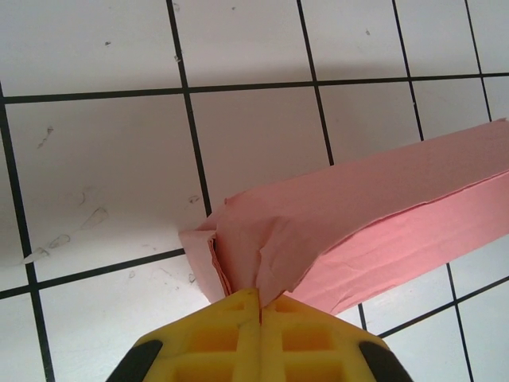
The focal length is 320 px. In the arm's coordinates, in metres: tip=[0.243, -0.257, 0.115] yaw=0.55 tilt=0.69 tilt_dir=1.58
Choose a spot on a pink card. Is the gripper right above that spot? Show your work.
Pink card: pixel (339, 234)
Going straight down, the gripper lands at: (188, 267)
Gap right in the image: about 0.010 m
Gap up in the image: about 0.022 m
Image right, in the arm's axes = (cos(yaw), sin(yaw)) = (cos(0.55), sin(0.55)) = (0.853, 0.523)
Image up, in the arm's axes = (-sin(yaw), cos(yaw)) = (-0.523, 0.853)
Move = gap right * image right + gap up * image up = 0.010 * (0.853, 0.523) + 0.022 * (-0.523, 0.853) = (-0.003, 0.024) m
Goal = tip + move = (0.243, -0.257) + (-0.003, 0.024) = (0.240, -0.233) m
Length of the move = sqrt((-0.003)^2 + 0.024^2) = 0.024 m
Lined up (within 0.02 m)? 0.024 >= 0.02, so no
